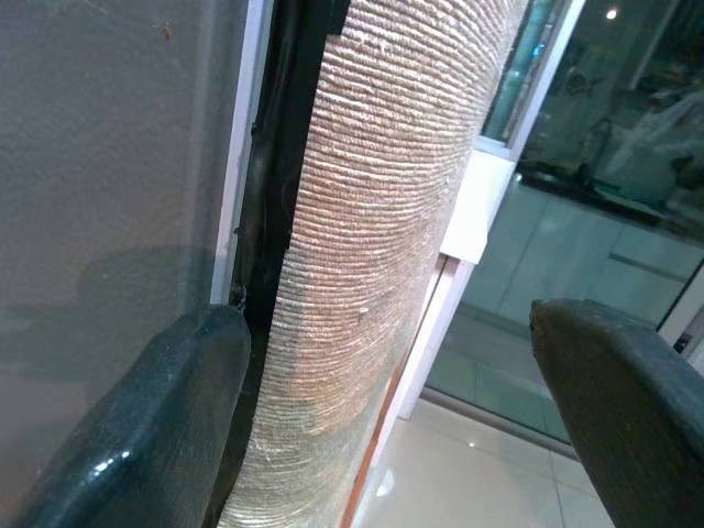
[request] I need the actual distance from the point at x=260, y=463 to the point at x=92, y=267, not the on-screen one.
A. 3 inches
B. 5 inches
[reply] A
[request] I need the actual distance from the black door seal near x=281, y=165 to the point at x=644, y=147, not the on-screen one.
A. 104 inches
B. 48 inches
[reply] B
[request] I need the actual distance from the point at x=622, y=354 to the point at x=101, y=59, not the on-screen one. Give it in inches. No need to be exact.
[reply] 4 inches.
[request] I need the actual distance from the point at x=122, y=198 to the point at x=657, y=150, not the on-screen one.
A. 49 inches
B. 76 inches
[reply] A
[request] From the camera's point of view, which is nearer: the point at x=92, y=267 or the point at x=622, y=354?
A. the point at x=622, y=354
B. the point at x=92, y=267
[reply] A
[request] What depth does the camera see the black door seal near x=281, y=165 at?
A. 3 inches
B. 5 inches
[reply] A
